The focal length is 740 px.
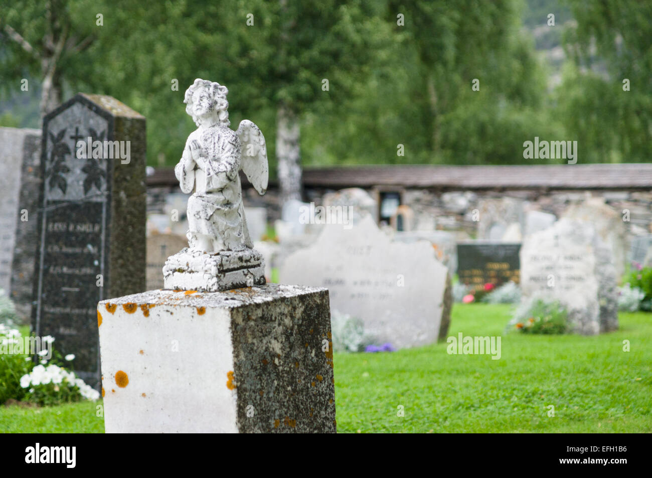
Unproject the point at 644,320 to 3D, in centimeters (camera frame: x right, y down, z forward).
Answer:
(416, 106, 970)

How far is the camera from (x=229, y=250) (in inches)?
163

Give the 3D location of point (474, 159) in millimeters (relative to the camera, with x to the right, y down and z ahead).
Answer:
(5780, -3090, 28938)

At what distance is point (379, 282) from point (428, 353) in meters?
1.27

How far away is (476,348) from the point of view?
800 cm

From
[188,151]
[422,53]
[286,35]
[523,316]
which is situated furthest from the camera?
[422,53]

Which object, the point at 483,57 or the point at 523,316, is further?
the point at 483,57

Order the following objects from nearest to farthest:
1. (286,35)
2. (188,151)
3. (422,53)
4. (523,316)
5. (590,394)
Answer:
(188,151) → (590,394) → (523,316) → (286,35) → (422,53)

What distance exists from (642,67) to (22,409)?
22178 mm

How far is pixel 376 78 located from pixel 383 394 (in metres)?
16.5

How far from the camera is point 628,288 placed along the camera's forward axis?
1087 centimetres

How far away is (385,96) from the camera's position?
28500 millimetres

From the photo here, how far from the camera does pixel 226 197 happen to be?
4164 millimetres

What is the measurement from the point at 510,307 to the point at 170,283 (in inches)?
295

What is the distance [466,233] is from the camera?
21969 millimetres

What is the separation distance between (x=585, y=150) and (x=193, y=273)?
2389 centimetres

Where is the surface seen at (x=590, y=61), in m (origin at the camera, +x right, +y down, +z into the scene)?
(8.75, -5.88, 24.58)

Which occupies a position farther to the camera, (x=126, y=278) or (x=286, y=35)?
(x=286, y=35)

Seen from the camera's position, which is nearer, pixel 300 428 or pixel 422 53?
pixel 300 428

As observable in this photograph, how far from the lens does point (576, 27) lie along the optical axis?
81.1ft

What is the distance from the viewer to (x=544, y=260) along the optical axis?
9422 mm

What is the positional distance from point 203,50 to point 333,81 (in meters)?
3.79

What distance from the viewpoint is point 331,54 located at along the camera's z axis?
68.9 feet
